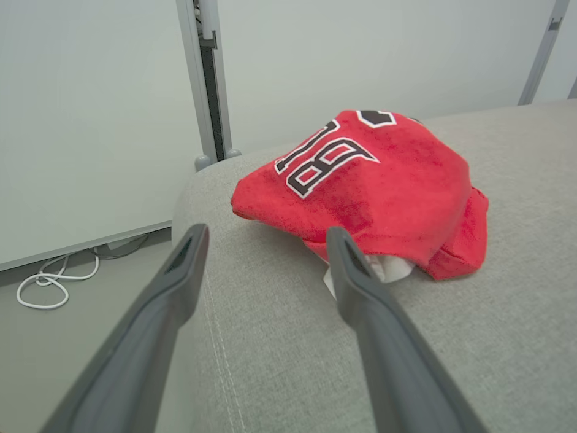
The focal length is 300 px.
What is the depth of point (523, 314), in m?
0.193
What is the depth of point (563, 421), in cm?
14.6
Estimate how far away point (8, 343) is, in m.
0.603
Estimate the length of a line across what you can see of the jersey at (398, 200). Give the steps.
Physical size: about 17.9 cm
Endpoints: (279, 157), (487, 232)
Size in pixels = sqrt((487 - 279)^2 + (232 - 157)^2) = 221 px
